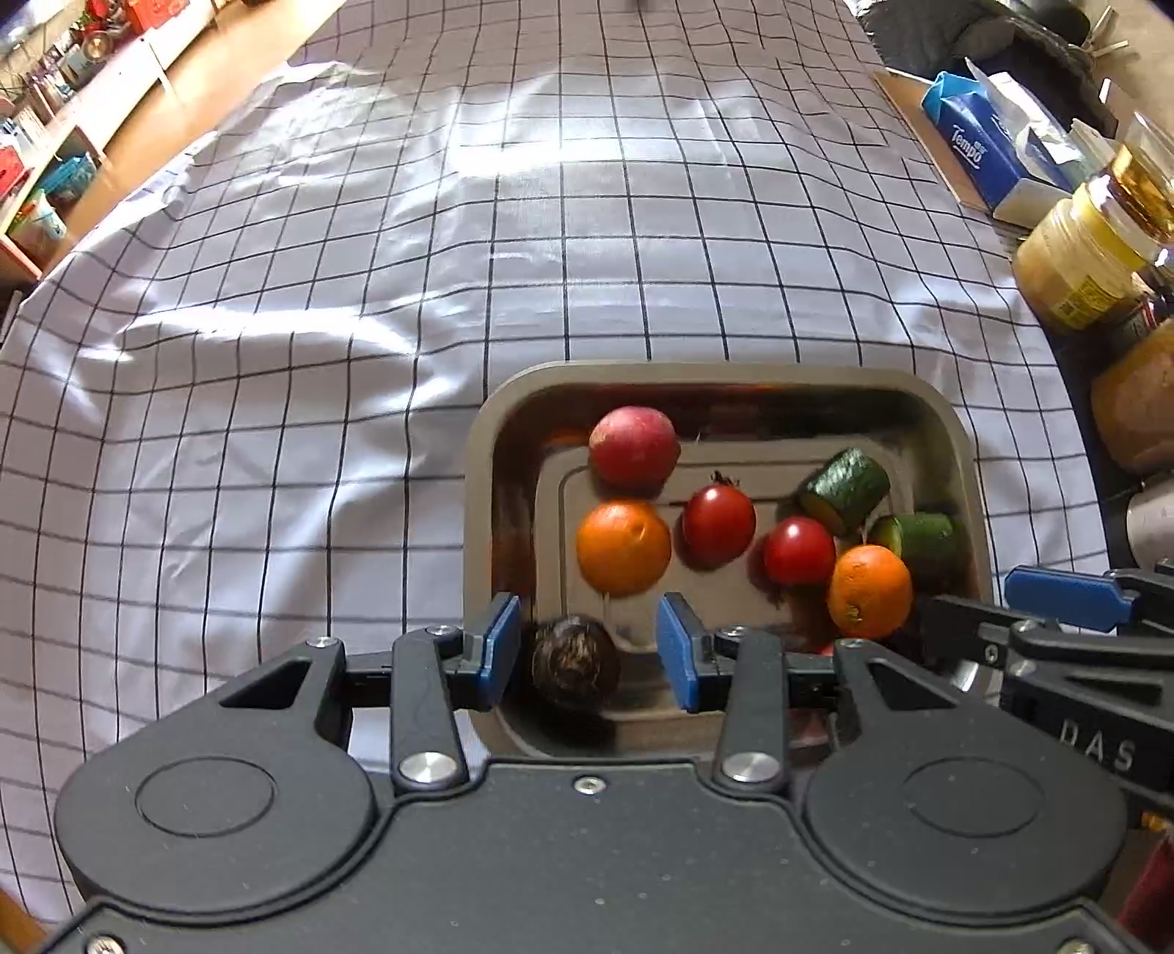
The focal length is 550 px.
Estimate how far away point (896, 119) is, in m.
0.38
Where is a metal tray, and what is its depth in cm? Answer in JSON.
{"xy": [954, 455], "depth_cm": 24.5}
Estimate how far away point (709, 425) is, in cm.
26.9
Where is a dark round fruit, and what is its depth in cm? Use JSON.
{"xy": [574, 663], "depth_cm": 21.8}
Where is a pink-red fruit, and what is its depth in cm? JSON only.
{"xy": [633, 448], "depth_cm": 23.7}
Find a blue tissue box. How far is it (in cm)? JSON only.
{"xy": [984, 139], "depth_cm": 31.7}
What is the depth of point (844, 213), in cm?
32.1
